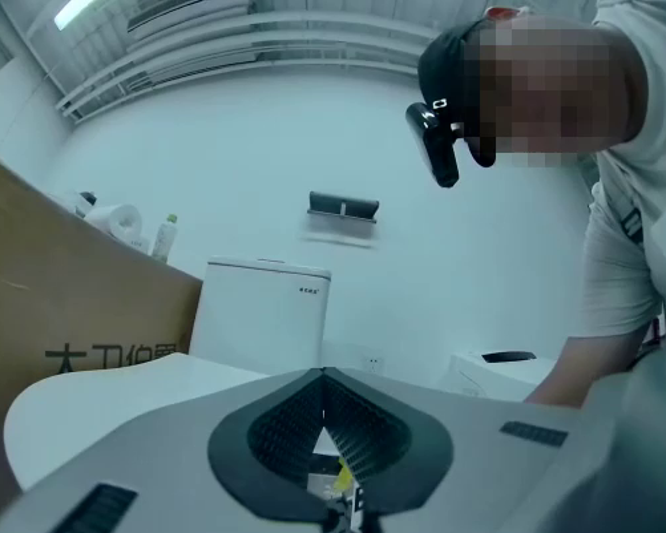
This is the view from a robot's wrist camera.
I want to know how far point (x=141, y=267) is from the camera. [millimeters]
approximately 314mm
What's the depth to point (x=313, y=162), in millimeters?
approximately 962mm
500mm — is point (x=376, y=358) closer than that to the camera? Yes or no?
no
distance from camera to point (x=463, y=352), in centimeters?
approximately 72cm
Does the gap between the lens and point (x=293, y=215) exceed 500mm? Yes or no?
yes
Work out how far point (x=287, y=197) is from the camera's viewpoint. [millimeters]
approximately 889mm
